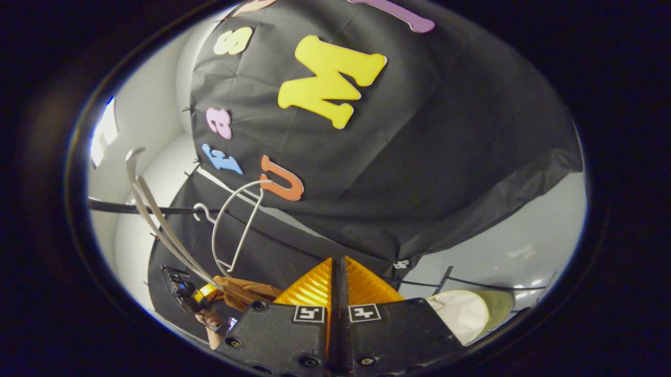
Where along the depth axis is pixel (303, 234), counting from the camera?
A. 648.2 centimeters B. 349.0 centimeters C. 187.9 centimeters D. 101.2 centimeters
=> D. 101.2 centimeters
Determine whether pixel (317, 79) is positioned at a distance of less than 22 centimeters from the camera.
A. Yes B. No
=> B. No
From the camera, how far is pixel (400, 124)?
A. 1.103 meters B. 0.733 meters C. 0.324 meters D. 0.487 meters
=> D. 0.487 meters
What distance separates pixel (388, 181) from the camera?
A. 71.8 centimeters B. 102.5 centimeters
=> A. 71.8 centimeters
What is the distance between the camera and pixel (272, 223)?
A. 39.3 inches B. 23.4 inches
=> A. 39.3 inches
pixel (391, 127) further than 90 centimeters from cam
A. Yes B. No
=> B. No
